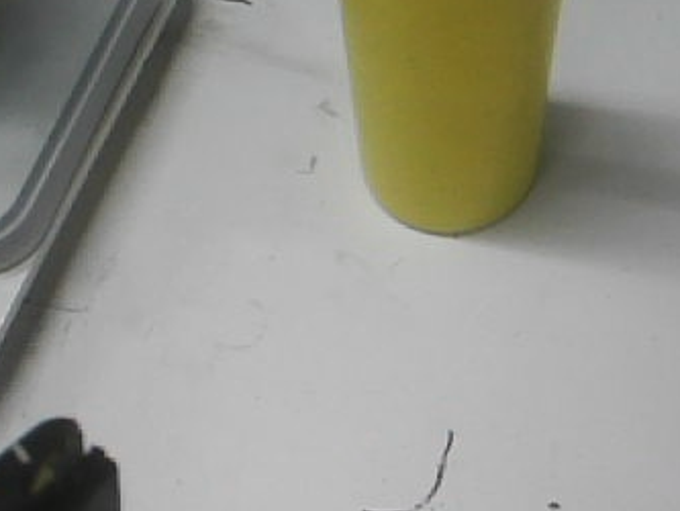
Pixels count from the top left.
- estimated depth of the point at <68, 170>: 336 mm
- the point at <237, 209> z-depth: 355 mm
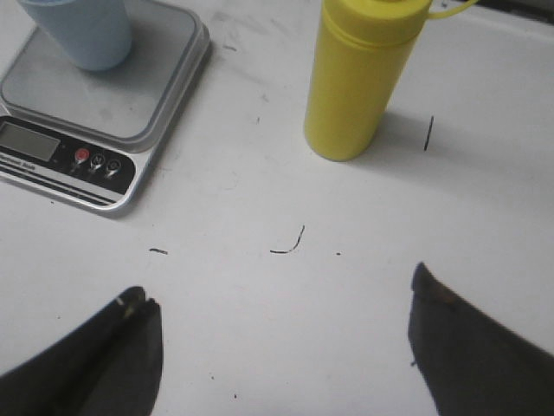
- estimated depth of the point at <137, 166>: 354 mm
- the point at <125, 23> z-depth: 349 mm
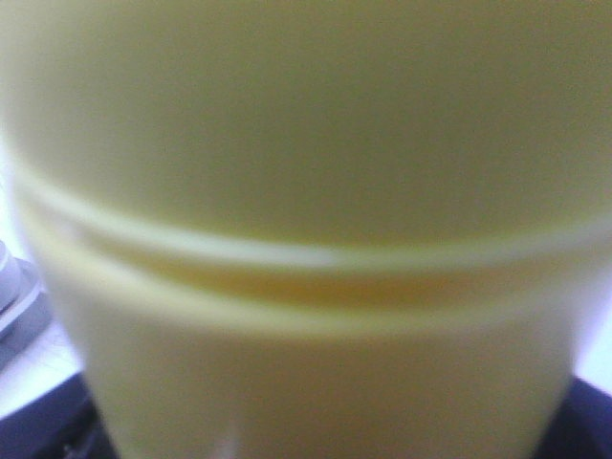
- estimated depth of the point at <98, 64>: 251 mm
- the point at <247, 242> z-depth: 249 mm
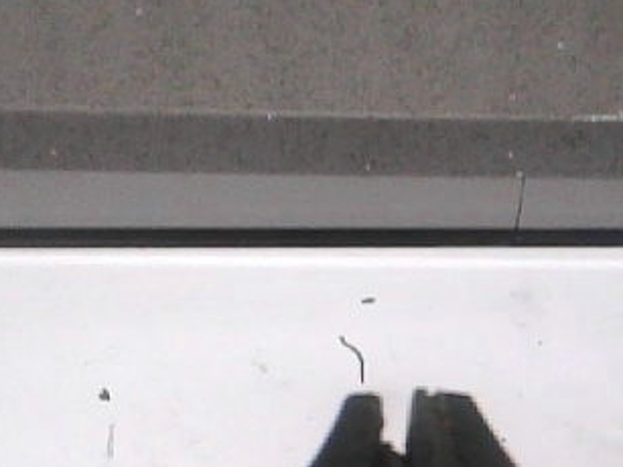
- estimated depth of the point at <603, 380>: 500 mm
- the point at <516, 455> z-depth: 467 mm
